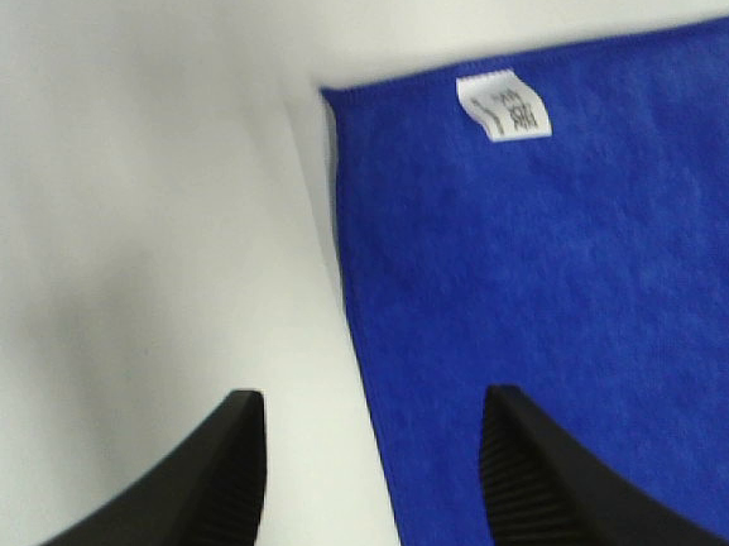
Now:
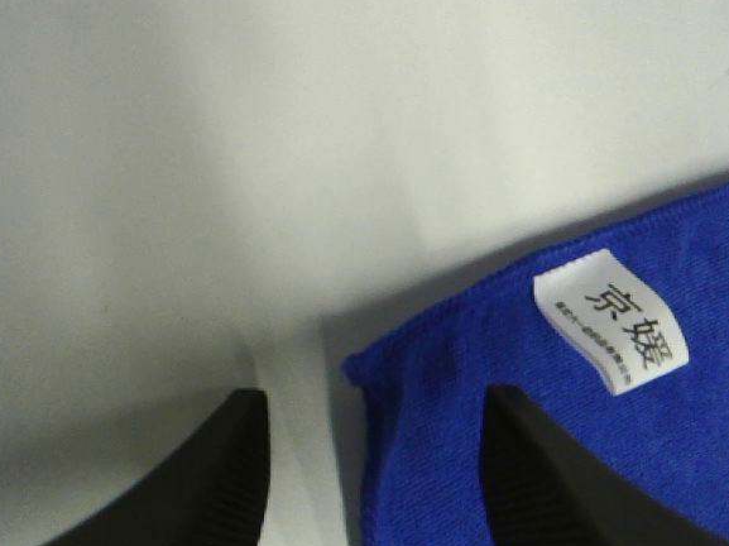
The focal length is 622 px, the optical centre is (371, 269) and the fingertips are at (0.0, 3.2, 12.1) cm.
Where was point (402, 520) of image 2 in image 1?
[370, 231]
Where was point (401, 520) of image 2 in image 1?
[368, 231]
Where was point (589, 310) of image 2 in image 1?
[490, 101]
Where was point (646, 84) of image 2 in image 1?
out of view
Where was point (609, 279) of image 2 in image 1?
[509, 87]
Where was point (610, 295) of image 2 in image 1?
[506, 93]
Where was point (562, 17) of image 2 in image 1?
out of view
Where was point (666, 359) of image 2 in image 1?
[532, 127]
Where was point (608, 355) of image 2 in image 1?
[493, 120]
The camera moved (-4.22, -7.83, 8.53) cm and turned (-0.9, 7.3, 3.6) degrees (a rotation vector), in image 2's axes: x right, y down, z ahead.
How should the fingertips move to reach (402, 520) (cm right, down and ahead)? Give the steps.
In image 1: (370, 231)
Lens distortion: small
Corrected for the turn = (370, 231) rotated by (0.9, -7.3, -3.6) degrees = (288, 223)
Disparity in y = 223 - 520 = -297 px
Pixels from centre = 223 - 269 = -46 px
Depth = (focal length × move down - pixels from centre × move ahead) / disparity = (622 × (-7.83) - (-46) × 8.53) / (-297) = (-4870.26 - (-392.38)) / (-297) = -4477.88 / (-297) = 15.1 cm
Right of the camera = (x - centre x) × depth / focal length = (402 - 371) × 15.1 / 622 = 0.8 cm
Down from the camera = (y - centre y) × depth / focal length = (520 - 269) × 15.1 / 622 = 6.1 cm
Offset = (right, down, depth) - fingertips = (0.8, 6.1, 15.1) - (0.0, 3.2, 12.1) = (0.8, 2.9, 3.0) cm
If I closed now, would that point be between the fingertips? no
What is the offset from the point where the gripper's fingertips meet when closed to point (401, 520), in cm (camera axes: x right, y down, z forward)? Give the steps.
In image 1: (368, 231)
Lens distortion: small
Corrected for the turn = (368, 231) rotated by (0.9, -7.3, -3.6) degrees = (286, 224)
Disparity in y = 224 - 520 = -296 px
Pixels from centre = 224 - 269 = -45 px
Depth = (focal length × move down - pixels from centre × move ahead) / disparity = (622 × (-7.83) - (-45) × 8.53) / (-296) = (-4870.26 - (-383.85)) / (-296) = -4486.41 / (-296) = 15.2 cm
Right of the camera = (x - centre x) × depth / focal length = (401 - 371) × 15.2 / 622 = 0.7 cm
Down from the camera = (y - centre y) × depth / focal length = (520 - 269) × 15.2 / 622 = 6.1 cm
Offset = (right, down, depth) - fingertips = (0.7, 6.1, 15.2) - (0.0, 3.2, 12.1) = (0.7, 2.9, 3.1) cm
If I closed now, would that point be between the fingertips? no
